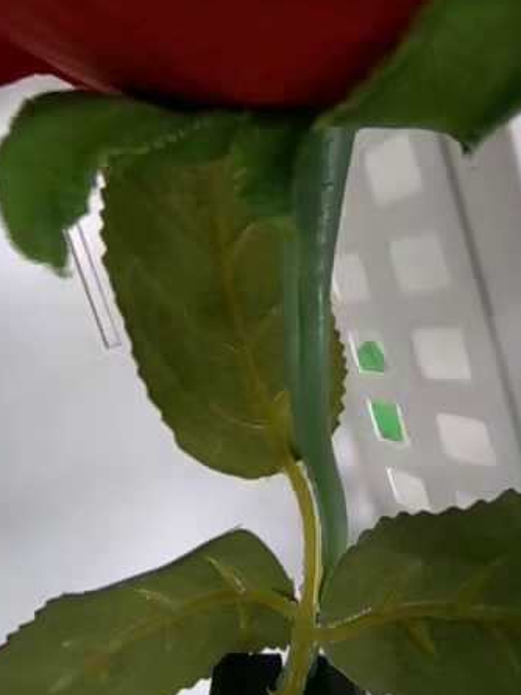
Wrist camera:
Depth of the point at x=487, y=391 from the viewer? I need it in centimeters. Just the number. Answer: 15.6
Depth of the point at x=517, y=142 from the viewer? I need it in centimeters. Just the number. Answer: 12.4
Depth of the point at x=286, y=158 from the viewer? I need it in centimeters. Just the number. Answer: 7.7
